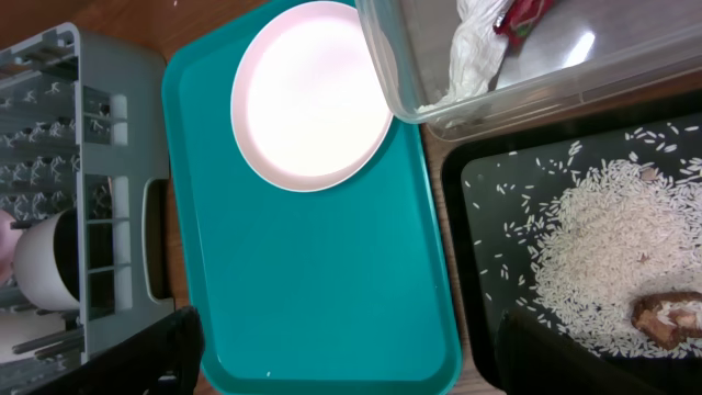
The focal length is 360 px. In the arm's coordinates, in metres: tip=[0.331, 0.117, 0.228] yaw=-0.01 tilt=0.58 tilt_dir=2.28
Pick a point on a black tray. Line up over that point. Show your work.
Black tray: pixel (666, 373)
Where the gripper would land: (454, 237)
Offset right in the picture ≈ 0.144 m
Offset up in the picture ≈ -0.087 m
Picture right, in the arm's axes = (cos(yaw), sin(yaw)) = (cos(-0.01), sin(-0.01)) = (1.000, -0.010)
Picture up, in the arm's axes = (-sin(yaw), cos(yaw)) = (0.010, 1.000)
Move = offset right × picture right + offset up × picture up = 0.144 × (1.000, -0.010) + (-0.087) × (0.010, 1.000) = (0.143, -0.088) m
Target = tip + move = (0.331, 0.117) + (0.143, -0.088) = (0.474, 0.029) m
Distance to move = √(0.143² + (-0.088)²) = 0.168 m
Lined up already (within 0.02 m)? 0.168 ≥ 0.02, so no
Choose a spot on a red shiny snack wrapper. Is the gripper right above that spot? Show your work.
Red shiny snack wrapper: pixel (520, 23)
Where the gripper would land: (454, 237)
Offset right in the picture ≈ 0.049 m
Offset up in the picture ≈ 0.165 m
Picture right, in the arm's axes = (cos(yaw), sin(yaw)) = (cos(-0.01), sin(-0.01)) = (1.000, -0.010)
Picture up, in the arm's axes = (-sin(yaw), cos(yaw)) = (0.010, 1.000)
Move = offset right × picture right + offset up × picture up = 0.049 × (1.000, -0.010) + 0.165 × (0.010, 1.000) = (0.051, 0.165) m
Target = tip + move = (0.331, 0.117) + (0.051, 0.165) = (0.382, 0.282) m
Distance to move = √(0.051² + 0.165²) = 0.173 m
Lined up (within 0.02 m)? 0.173 ≥ 0.02, so no
